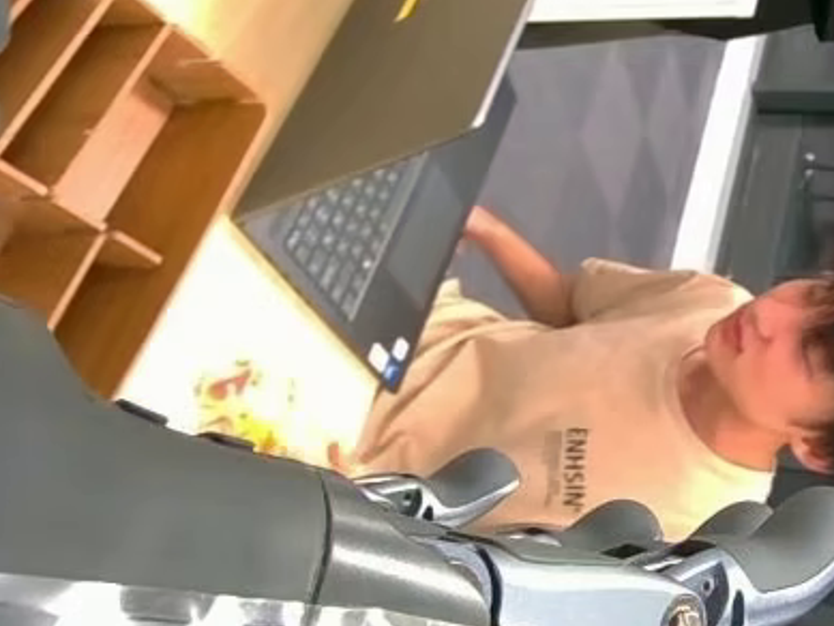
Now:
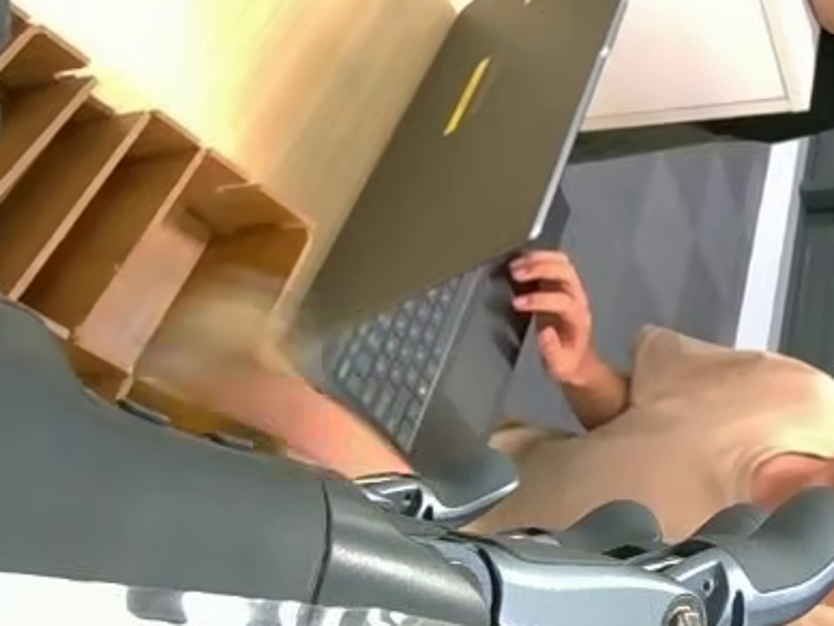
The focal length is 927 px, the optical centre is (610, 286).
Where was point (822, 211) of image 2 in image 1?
[773, 112]
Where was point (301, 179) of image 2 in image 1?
[257, 55]
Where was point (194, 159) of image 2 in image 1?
[159, 34]
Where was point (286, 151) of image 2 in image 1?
[243, 27]
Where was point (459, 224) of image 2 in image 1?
[408, 108]
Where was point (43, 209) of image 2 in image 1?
[19, 72]
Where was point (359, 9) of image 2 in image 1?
out of view
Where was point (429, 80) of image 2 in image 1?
out of view
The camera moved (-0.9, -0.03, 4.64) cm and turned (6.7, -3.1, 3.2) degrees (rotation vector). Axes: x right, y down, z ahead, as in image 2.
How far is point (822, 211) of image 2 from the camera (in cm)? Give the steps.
In image 1: (773, 112)
Lens distortion: small
With the camera's turn undone = (773, 112) rotated by (-6.7, 3.1, -3.2) degrees = (815, 211)
Disparity in x = 815 − 822 = -7 px, too small to triangulate
Estimated depth ≈ 373.0 cm
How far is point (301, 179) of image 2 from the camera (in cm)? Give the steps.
In image 1: (257, 55)
Lens distortion: small
With the camera's turn undone = (257, 55) rotated by (-6.7, 3.1, -3.2) degrees = (311, 188)
Disparity in x = 311 − 301 = 10 px
Pixels from centre = 311 − 610 = -299 px
Depth = (focal length × move right − pixels from centre × move ahead) ÷ disparity = (927 × (-0.9) − (-299) × 4.64) ÷ 10 = (-834.3 − (-1387.36)) ÷ 10 = 553.06 ÷ 10 = 55.3 cm
